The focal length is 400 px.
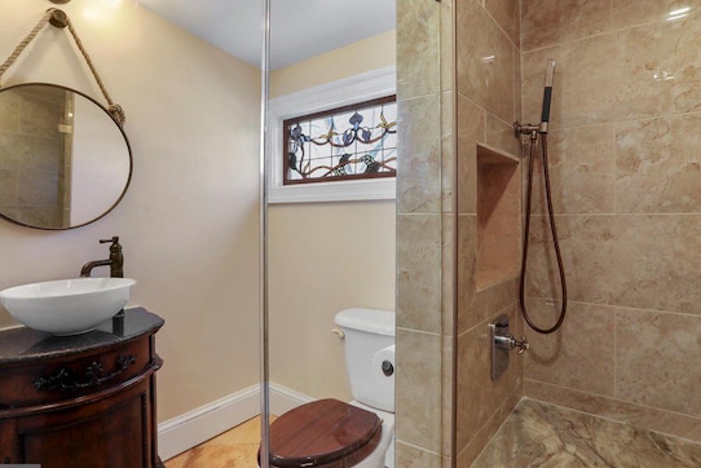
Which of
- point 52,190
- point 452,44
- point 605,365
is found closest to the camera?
point 452,44

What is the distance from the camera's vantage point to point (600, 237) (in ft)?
5.21

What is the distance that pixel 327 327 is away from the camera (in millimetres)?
1359

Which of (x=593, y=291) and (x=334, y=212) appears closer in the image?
(x=334, y=212)

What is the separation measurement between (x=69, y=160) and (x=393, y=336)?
123 cm

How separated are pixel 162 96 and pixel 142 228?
1.62ft

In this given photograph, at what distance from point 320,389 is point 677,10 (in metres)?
1.89

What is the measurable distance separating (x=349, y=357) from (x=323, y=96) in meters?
0.87

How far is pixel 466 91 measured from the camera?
120cm

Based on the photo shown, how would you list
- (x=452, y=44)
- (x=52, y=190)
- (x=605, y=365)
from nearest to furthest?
(x=452, y=44), (x=52, y=190), (x=605, y=365)

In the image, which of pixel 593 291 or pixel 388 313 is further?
pixel 593 291

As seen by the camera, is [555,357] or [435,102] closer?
[435,102]

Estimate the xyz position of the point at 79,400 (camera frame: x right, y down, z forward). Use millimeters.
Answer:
(-818, 501, 1262)

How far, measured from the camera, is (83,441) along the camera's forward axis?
1.28 meters

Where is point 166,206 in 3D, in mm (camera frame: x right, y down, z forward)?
(-672, -104, 1486)

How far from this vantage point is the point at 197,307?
1536mm

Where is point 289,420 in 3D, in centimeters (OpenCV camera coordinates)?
(-20, 60, 133)

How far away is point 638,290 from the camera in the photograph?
59.9 inches

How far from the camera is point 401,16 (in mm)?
1213

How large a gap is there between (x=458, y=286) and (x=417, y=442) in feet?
1.58

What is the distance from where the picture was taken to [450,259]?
1139mm

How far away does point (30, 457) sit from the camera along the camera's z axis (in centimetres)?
120

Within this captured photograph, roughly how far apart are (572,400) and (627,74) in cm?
134
